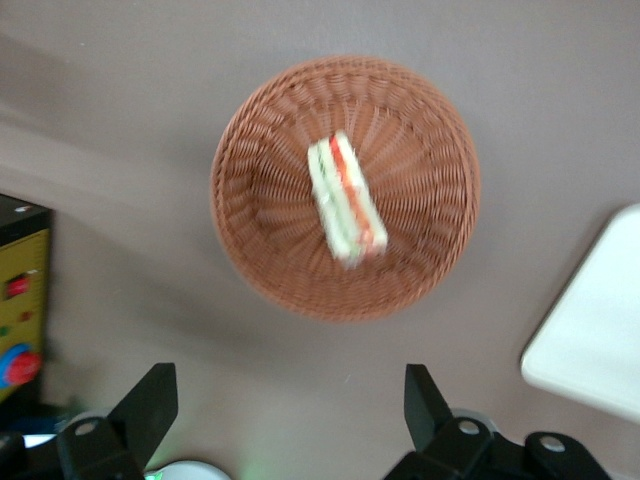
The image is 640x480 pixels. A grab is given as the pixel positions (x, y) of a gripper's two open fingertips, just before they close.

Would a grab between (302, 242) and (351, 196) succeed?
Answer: No

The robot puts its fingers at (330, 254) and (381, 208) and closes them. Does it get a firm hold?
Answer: Yes

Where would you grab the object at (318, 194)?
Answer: [[321, 234], [389, 223]]

